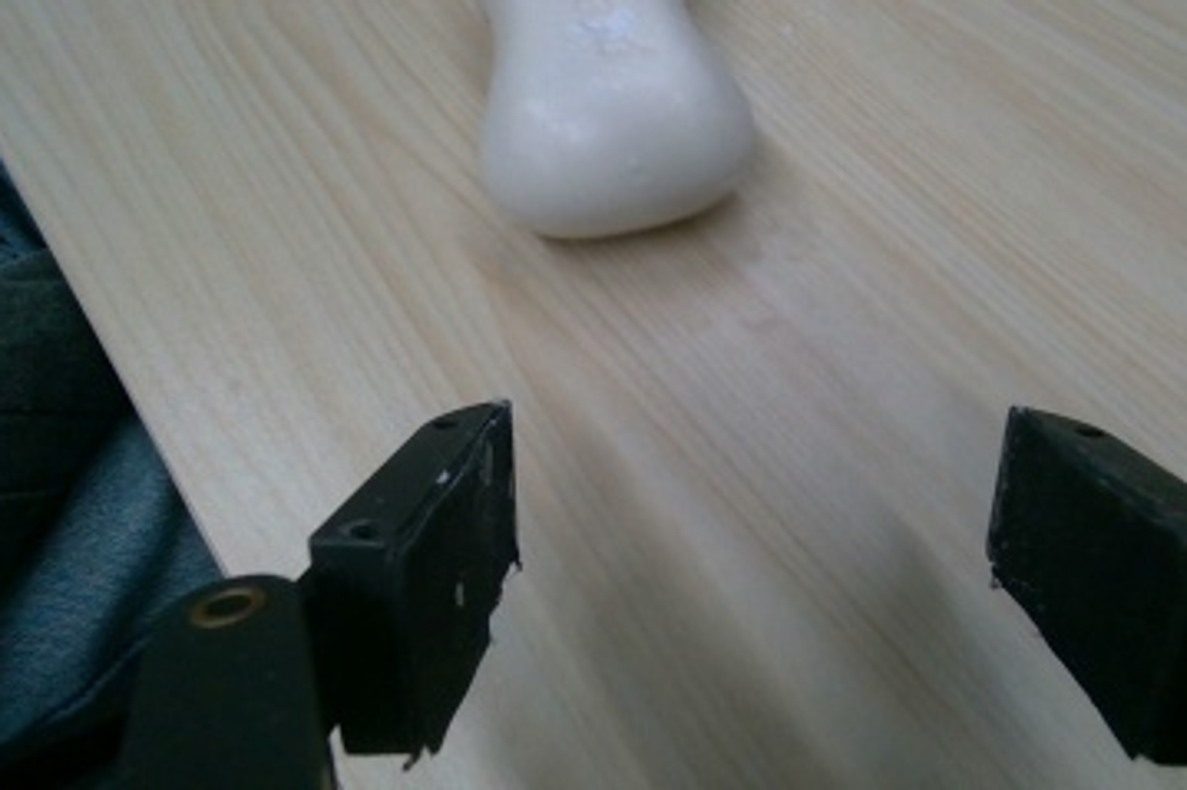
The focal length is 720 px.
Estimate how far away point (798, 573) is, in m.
0.12
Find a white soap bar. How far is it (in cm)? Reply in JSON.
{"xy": [619, 120], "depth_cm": 12.5}
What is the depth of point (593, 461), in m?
0.13
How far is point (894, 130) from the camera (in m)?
0.16
